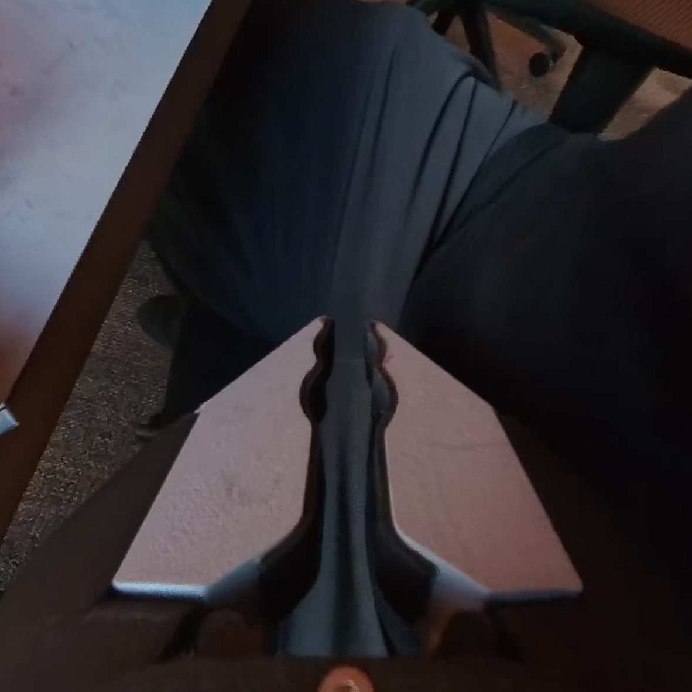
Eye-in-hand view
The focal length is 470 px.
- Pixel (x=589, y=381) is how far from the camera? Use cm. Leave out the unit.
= 14.1
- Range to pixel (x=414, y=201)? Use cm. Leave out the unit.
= 25.0
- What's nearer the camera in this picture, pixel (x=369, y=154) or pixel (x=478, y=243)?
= pixel (x=478, y=243)
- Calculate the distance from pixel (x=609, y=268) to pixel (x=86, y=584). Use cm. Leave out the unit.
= 16.2
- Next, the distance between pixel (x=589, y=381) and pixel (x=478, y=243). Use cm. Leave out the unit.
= 8.1
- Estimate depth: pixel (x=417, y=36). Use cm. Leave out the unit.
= 29.5
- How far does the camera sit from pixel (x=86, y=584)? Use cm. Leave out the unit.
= 6.3
